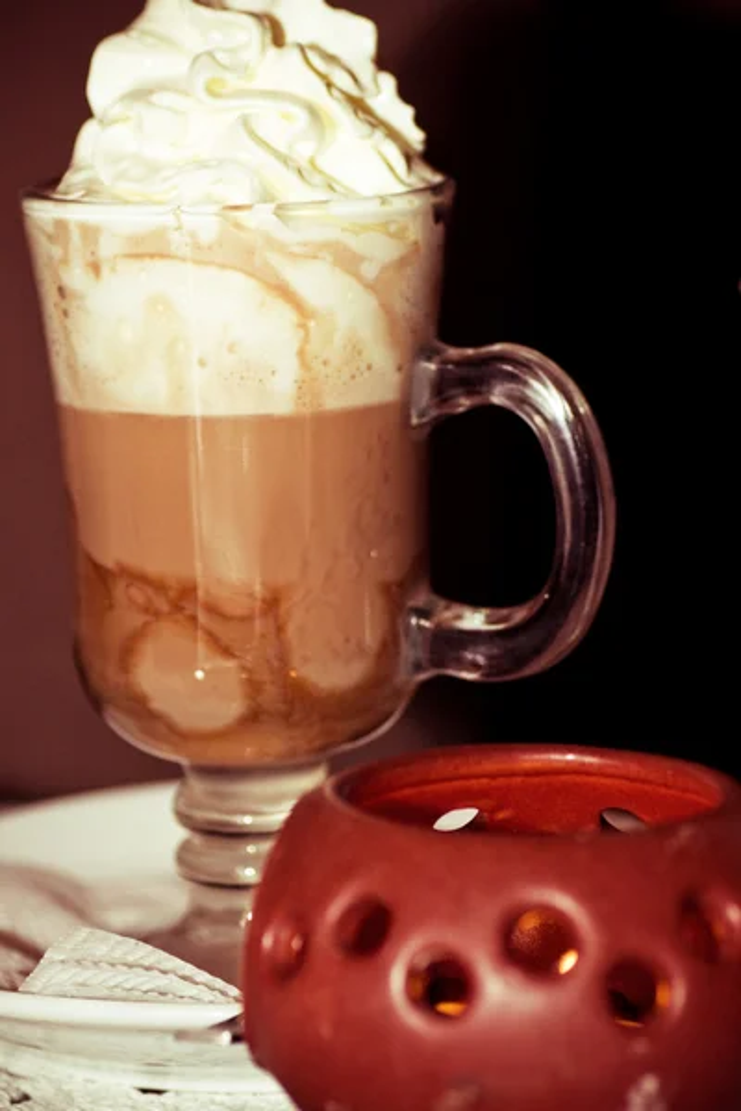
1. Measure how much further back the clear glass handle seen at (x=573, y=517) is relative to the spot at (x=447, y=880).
5.3 inches
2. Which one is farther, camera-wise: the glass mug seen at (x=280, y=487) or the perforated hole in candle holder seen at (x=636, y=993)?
The glass mug
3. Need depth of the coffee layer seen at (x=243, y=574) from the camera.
19.0 inches
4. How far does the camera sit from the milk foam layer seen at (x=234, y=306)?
18.5 inches
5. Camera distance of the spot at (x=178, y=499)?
19.0 inches
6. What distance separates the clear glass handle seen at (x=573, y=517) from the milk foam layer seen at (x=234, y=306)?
2.9 inches
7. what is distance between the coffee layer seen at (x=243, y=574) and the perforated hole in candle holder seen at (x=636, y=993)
5.6 inches
